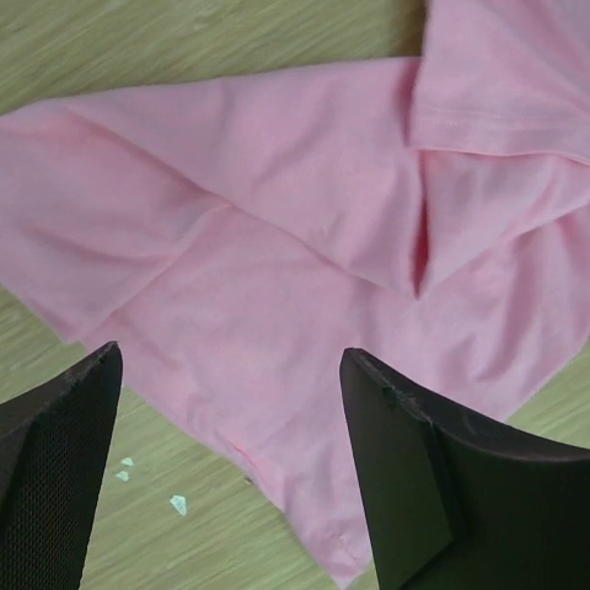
Operator: In this wrist-cam shot, is the pink cloth at (282, 246) on the left or the right side of the fingers?
Robot: Right
Operator: For this image, determine the depth of the pink cloth at (282, 246). In centimetres, please.
Robot: Approx. 27.2 cm
